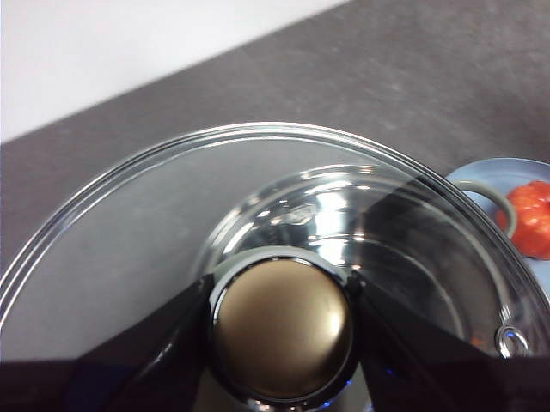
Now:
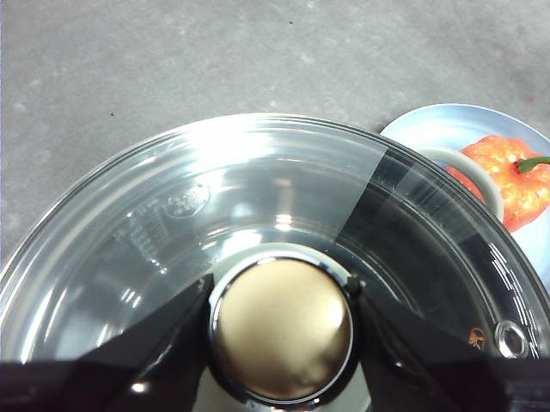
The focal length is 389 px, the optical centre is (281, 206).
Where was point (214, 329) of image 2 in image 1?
moved
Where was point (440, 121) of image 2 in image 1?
[499, 172]
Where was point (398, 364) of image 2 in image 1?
on the gripper
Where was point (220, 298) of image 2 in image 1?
moved
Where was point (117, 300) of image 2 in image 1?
hidden
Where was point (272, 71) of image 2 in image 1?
[363, 135]
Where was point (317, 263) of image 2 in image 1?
moved
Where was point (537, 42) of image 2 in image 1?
out of view
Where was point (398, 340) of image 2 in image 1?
on the gripper
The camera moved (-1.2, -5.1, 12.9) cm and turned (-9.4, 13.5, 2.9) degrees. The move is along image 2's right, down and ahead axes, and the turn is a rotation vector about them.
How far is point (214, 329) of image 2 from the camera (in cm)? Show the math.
Same point in image 1: it moved, so can't triangulate
Estimated depth ≈ 10.4 cm
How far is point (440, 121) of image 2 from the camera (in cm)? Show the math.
Same point in image 1: (499, 172)
Lens distortion: small
With the camera's turn undone = (499, 172) rotated by (9.4, -13.5, -2.9) degrees = (392, 104)
Shift in x = 392 - 440 = -48 px
Pixels from centre = 392 - 281 = 111 px
Depth = (focal length × move right - pixels from centre × move ahead) / shift = (389 × (-1.2) - 111 × 12.9) / (-48) = (-466.8 - 1431.9) / (-48) = -1898.7 / (-48) = 39.6 cm
